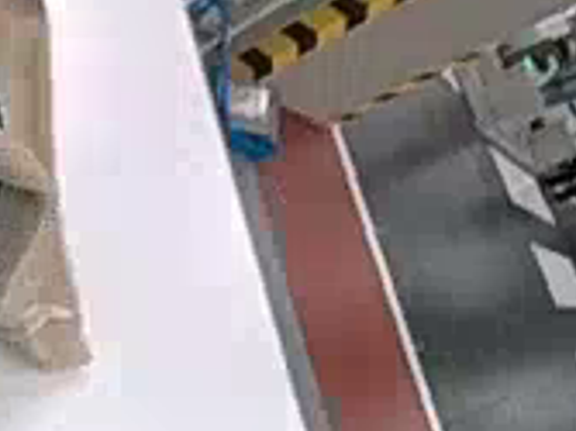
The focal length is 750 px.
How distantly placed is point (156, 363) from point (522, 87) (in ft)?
23.352

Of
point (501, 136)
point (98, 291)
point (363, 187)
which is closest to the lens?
point (98, 291)

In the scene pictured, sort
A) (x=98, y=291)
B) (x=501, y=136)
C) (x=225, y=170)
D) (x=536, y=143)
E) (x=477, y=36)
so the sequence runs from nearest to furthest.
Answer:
(x=98, y=291)
(x=225, y=170)
(x=477, y=36)
(x=501, y=136)
(x=536, y=143)

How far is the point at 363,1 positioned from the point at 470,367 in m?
2.093

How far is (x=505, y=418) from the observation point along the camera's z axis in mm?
3944

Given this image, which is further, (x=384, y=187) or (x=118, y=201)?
(x=384, y=187)

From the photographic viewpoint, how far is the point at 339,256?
291.8 cm

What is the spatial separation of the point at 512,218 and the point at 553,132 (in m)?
2.657

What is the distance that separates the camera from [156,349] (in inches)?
18.49

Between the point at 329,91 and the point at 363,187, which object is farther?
the point at 363,187

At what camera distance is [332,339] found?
257.2 cm

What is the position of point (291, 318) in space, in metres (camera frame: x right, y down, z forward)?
(0.007, 0.314, 2.351)

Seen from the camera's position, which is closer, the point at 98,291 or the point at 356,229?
the point at 98,291

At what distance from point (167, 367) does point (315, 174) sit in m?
2.577

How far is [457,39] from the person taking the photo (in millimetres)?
2827

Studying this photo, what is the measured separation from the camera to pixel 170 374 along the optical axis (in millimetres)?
472

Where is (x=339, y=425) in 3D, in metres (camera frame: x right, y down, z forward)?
(0.156, 0.645, 2.394)

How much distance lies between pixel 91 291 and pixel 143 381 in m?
0.061

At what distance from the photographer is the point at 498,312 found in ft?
15.578

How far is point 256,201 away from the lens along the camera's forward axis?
2.470 meters

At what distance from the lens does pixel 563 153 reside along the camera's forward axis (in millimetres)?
8634

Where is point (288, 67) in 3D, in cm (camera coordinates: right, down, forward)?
(-0.2, -53.2, 264.6)

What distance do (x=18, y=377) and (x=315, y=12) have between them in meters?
2.235
